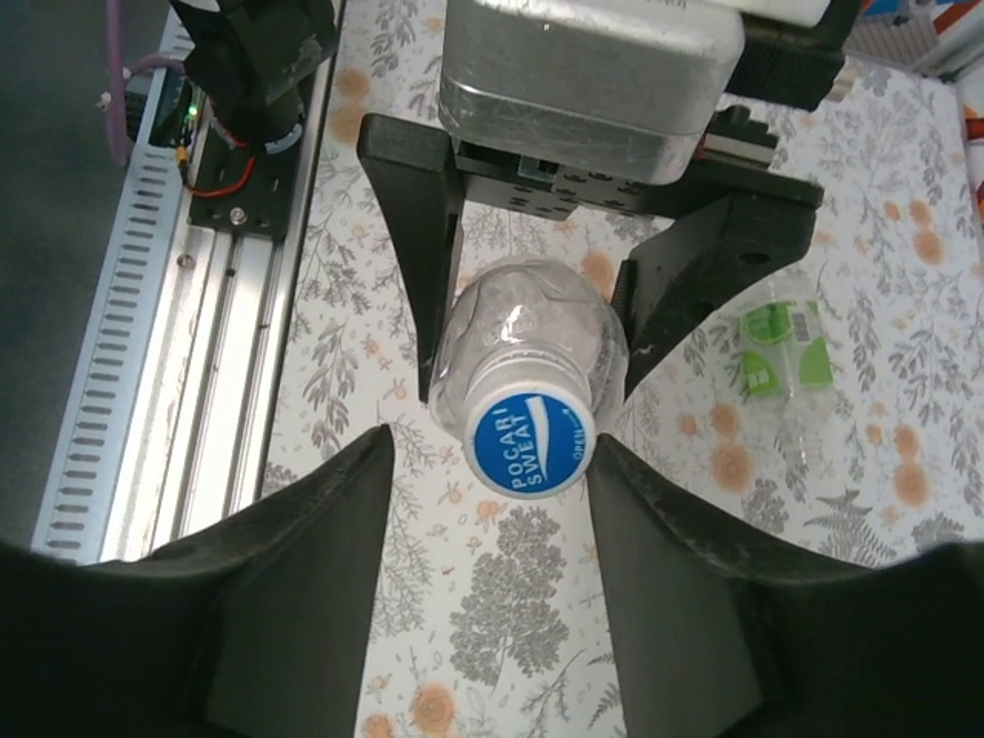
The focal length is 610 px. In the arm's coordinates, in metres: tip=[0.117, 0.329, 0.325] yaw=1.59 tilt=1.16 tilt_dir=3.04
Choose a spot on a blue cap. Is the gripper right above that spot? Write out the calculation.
Blue cap: at (531, 438)
Going straight down, the gripper lands at: (487, 444)
Gap right in the picture ≈ 0.005 m
Gap up in the picture ≈ -0.002 m
Picture right, in the arm's axes = (cos(yaw), sin(yaw)) = (cos(1.59), sin(1.59)) = (-0.019, 1.000)
Picture up, in the arm's axes = (-sin(yaw), cos(yaw)) = (-1.000, -0.019)
Move = gap right × picture right + gap up × picture up = 0.005 × (-0.019, 1.000) + (-0.002) × (-1.000, -0.019) = (0.002, 0.005) m
New position = tip + move = (0.117, 0.329) + (0.002, 0.005) = (0.119, 0.334) m
Distance to move = √(0.002² + 0.005²) = 0.005 m
Lined up (within 0.02 m)? 0.005 < 0.02, so yes
